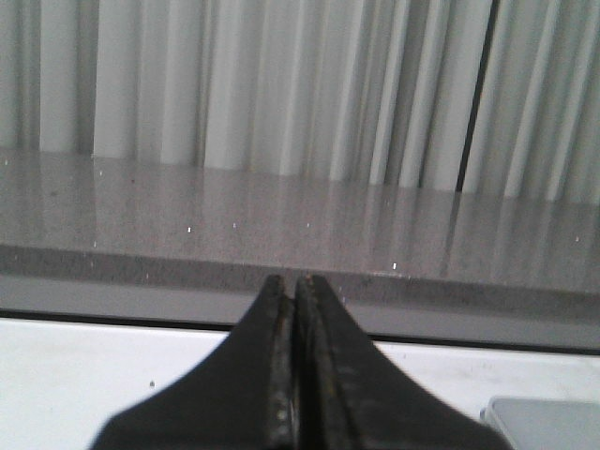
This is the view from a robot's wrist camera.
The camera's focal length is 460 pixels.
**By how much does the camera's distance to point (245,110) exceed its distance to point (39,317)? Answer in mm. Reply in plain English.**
Point (245,110) is farther from the camera than point (39,317) by 496 millimeters.

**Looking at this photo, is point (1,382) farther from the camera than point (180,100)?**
No.

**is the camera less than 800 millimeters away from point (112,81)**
No.

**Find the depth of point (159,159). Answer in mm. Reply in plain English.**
Point (159,159) lies at roughly 1106 millimeters from the camera.

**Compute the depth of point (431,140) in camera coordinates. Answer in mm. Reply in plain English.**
Point (431,140) has a depth from the camera of 1156 millimeters.

